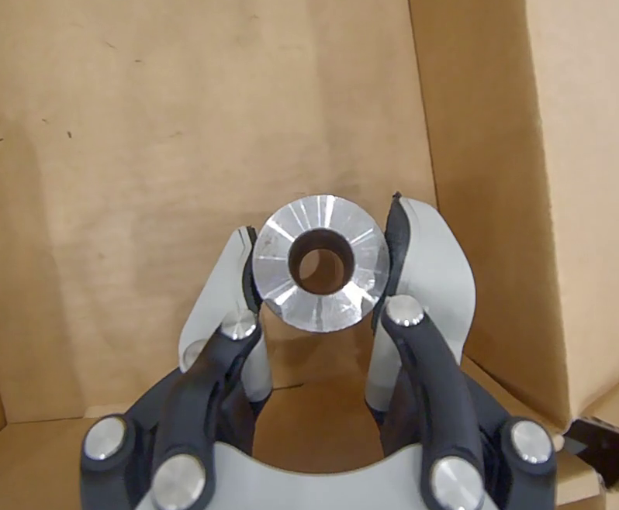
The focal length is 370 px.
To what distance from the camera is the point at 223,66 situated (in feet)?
0.505

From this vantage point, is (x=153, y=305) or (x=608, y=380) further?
(x=153, y=305)

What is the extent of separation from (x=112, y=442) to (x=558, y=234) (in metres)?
0.119

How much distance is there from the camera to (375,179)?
0.162 metres

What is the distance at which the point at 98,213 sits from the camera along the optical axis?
160 mm

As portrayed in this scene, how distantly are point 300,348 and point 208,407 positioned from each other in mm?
95

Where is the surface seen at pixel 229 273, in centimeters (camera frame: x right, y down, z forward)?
(-2.3, 0.5, 10.9)

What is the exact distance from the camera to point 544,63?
0.315 ft

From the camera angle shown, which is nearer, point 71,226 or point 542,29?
point 542,29

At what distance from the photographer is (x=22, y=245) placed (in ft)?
0.525

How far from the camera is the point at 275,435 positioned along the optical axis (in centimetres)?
13.9

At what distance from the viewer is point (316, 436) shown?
0.445ft

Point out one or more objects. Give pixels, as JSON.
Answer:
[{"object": "silver metal ring", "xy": [322, 310]}]

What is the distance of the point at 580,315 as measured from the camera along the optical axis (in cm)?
10.6

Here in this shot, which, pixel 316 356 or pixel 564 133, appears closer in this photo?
pixel 564 133

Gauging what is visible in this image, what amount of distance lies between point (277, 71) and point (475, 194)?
0.319 ft

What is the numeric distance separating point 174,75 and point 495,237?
14.4 cm

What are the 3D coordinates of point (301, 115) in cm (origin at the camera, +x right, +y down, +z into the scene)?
(-0.4, -6.0, 15.7)
